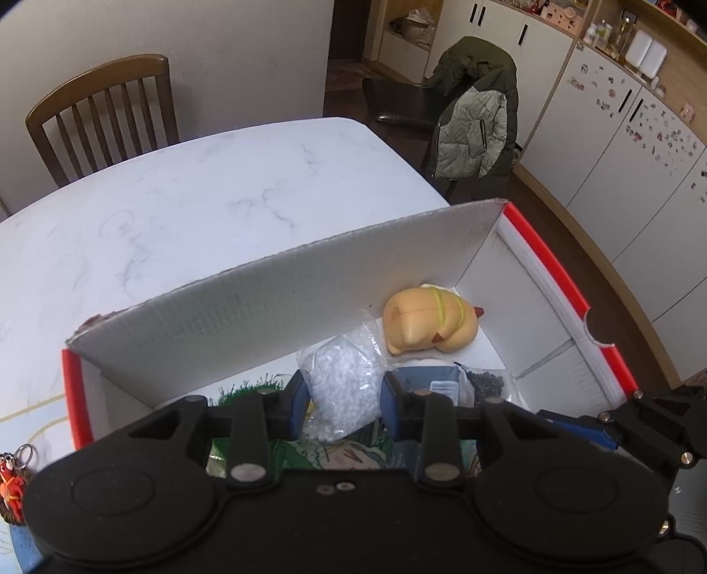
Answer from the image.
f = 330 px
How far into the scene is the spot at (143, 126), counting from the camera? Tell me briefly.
Close to 73.6cm.

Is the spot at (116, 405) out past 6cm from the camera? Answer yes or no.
Yes

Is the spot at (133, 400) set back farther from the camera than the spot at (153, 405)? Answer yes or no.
No

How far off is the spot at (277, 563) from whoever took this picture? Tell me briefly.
The camera is 3.8cm from the spot at (277, 563).

